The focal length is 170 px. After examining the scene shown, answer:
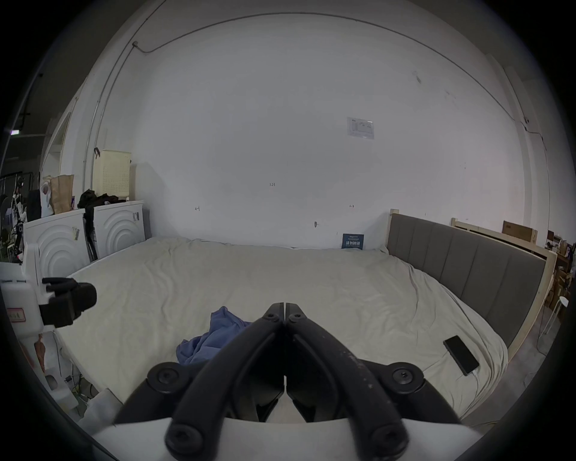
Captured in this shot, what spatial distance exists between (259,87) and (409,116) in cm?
132.2

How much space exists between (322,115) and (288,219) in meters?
0.862

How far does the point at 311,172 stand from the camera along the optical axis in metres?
1.200

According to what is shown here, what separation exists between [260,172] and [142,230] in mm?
1242

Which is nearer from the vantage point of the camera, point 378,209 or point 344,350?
point 344,350

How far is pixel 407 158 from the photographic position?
111.8 centimetres

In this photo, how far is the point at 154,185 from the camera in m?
1.282

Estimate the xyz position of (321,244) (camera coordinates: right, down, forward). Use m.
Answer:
(0.255, 0.106, 1.297)

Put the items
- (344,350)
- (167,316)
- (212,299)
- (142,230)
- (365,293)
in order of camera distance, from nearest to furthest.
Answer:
(344,350)
(167,316)
(212,299)
(365,293)
(142,230)

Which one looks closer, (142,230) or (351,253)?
(351,253)

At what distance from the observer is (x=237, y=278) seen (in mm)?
725

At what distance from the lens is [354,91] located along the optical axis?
3.388 ft

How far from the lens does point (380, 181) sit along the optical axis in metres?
1.178

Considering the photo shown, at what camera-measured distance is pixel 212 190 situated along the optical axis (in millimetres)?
1262

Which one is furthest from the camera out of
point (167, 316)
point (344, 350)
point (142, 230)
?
point (142, 230)

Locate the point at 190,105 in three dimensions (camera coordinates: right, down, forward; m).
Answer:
(-0.899, -1.146, 1.108)

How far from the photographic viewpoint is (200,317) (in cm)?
44.4

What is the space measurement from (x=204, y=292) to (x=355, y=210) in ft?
3.728

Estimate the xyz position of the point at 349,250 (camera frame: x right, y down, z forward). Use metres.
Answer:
(0.449, 0.142, 1.186)

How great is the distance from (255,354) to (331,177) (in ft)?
4.171

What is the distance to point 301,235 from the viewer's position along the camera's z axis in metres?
1.290

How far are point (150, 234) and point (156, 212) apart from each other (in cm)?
25.6

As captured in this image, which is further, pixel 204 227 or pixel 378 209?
pixel 204 227
